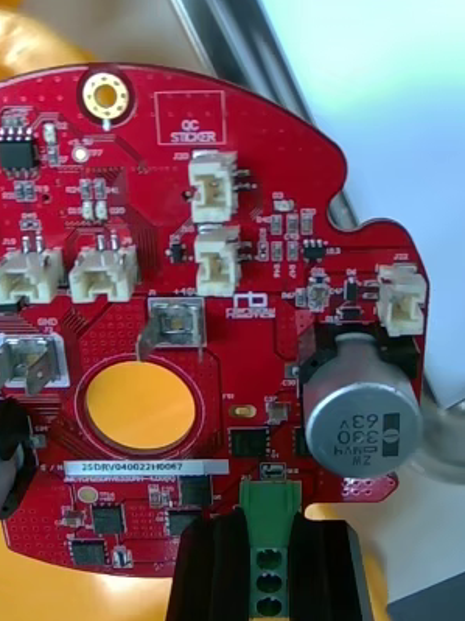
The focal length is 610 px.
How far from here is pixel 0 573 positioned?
0.959 ft

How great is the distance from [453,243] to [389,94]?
0.064 m

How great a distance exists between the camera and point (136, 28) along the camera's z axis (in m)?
0.208

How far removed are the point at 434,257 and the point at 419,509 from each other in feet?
0.402

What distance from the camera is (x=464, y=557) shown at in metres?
0.299

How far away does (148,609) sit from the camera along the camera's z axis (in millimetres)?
303

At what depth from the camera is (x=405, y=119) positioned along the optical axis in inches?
8.52

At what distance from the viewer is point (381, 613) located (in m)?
0.223

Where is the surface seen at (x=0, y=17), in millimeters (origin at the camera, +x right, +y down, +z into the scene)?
(-57, -71, 146)

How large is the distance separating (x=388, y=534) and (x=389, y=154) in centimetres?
17.8

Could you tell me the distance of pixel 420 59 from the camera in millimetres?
208

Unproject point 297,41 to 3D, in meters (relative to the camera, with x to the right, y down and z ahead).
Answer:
(0.023, -0.095, 0.206)

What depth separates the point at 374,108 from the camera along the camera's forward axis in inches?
8.47

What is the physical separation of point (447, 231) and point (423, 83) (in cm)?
5.8

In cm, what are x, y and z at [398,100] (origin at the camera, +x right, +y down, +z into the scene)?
(6.1, -7.7, 21.4)

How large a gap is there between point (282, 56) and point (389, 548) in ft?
0.746

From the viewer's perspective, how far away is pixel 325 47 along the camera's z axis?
207mm
